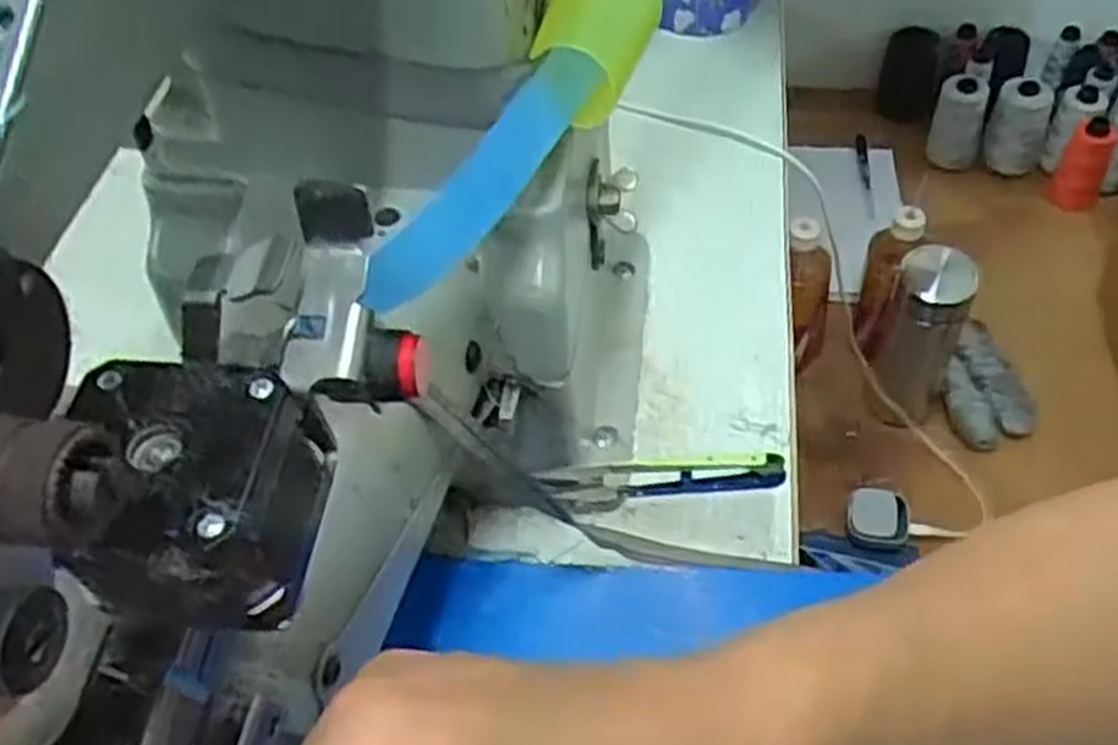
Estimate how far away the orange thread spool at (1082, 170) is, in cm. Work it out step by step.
Opposite edges: (1098, 116), (1066, 211)
Physical size ≈ 11.9 cm
Size in pixels = √((1098 - 1066)² + (211 - 116)²) = 100 px
Focal length ≈ 960 px
Distance from the camera = focal length × physical size / size in pixels = 960 × 11.9 / 100 = 114.2 cm
